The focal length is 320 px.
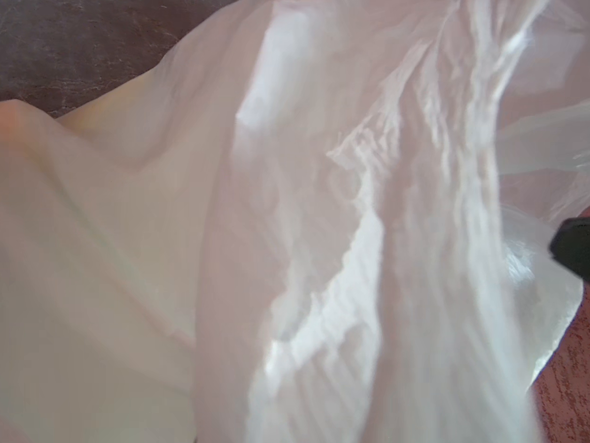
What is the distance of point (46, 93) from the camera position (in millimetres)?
204

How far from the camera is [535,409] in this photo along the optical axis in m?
0.677

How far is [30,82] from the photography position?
0.198 meters

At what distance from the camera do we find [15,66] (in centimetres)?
19.2

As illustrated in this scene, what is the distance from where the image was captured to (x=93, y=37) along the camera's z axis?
235 millimetres
